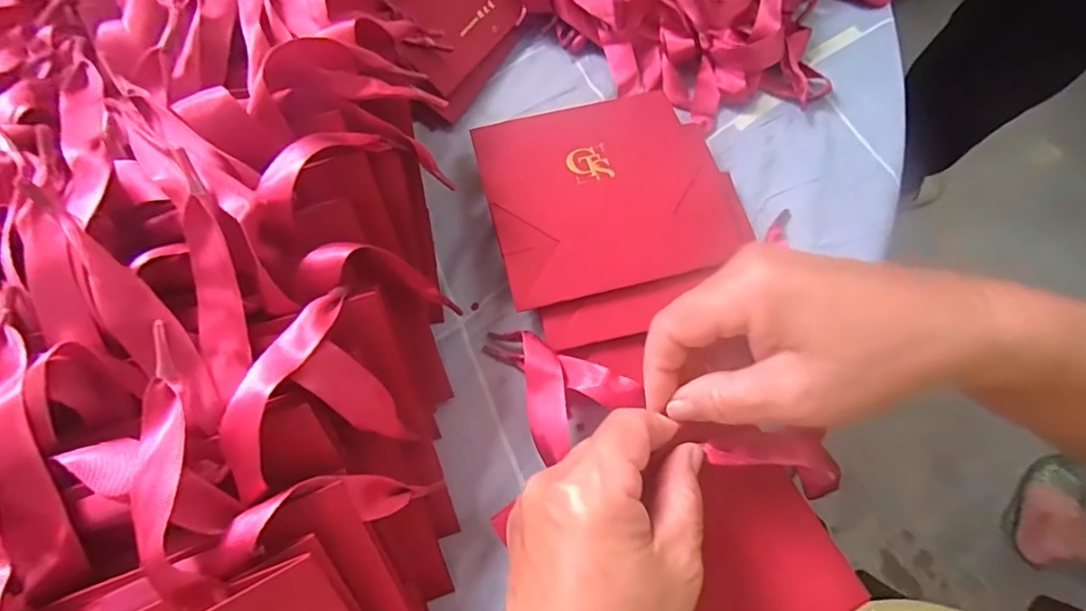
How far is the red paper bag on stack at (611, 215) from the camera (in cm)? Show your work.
Endpoints: (495, 229), (727, 175)
True size ≈ 15.0 cm
Size in the image = √((727 − 495)² + (229 − 175)²) = 238 px
Focal length ≈ 510 px
Distance from the camera = focal length × true size / size in the image = 510 × 15.0 / 238 = 32.1 cm
